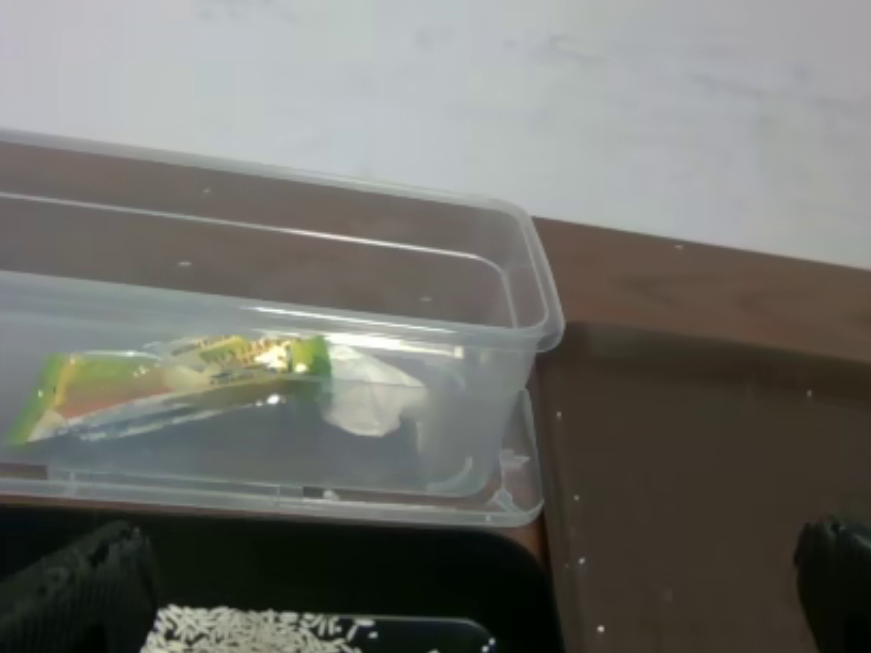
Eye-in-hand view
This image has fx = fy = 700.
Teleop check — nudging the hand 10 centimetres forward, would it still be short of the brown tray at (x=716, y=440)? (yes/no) yes
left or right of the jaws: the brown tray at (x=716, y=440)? right
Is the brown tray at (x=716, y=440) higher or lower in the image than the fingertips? higher
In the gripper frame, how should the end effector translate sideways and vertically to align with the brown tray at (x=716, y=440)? right by 13.7 centimetres / down by 16.5 centimetres
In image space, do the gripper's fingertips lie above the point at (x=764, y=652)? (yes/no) yes
